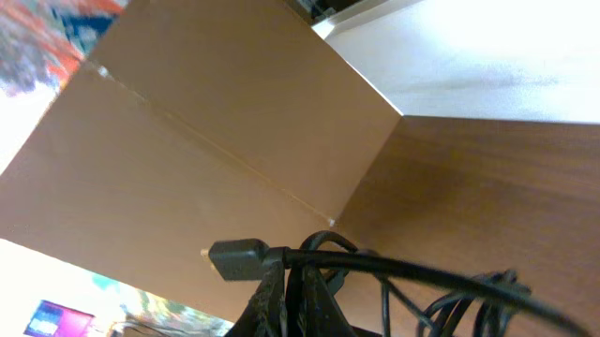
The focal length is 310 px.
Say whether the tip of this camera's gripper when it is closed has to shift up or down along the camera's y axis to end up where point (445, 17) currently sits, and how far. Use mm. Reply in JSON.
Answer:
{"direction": "up", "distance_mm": 303}

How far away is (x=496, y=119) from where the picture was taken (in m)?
0.718

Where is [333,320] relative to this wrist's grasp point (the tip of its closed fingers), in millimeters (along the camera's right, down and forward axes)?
(7, -4, -34)

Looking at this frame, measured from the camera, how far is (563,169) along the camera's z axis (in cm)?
55.3

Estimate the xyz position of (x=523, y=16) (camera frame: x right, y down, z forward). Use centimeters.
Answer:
(34.0, -22.8, 45.2)

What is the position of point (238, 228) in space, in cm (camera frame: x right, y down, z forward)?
(-16.1, 16.8, 83.6)

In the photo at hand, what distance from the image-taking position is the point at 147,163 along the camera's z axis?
0.716m

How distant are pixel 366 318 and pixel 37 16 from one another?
2.151 m

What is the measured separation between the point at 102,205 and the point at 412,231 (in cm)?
72.6

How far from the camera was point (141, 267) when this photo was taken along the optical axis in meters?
0.747

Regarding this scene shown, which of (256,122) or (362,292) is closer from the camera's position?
(362,292)

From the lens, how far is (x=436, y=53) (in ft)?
2.094

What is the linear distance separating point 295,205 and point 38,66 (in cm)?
173.6

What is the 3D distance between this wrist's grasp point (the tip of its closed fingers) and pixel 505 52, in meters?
0.618

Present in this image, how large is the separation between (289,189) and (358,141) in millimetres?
268

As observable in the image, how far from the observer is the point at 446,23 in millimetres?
549

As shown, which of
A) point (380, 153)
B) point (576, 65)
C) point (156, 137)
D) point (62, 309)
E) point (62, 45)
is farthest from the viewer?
point (62, 309)

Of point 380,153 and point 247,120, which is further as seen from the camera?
point 380,153

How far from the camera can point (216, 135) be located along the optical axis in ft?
2.523

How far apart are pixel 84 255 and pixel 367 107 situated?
0.846m

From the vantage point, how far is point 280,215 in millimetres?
881

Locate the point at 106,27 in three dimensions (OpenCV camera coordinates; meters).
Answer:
(-1.111, -0.817, 1.753)

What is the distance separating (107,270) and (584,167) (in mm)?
1004

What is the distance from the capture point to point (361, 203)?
0.922 metres

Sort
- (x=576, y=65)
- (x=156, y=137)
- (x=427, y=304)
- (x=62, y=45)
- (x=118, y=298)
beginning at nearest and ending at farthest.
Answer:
1. (x=576, y=65)
2. (x=427, y=304)
3. (x=156, y=137)
4. (x=62, y=45)
5. (x=118, y=298)

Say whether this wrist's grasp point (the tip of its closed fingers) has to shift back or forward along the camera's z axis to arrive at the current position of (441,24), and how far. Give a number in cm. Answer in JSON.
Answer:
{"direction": "forward", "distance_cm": 46.4}
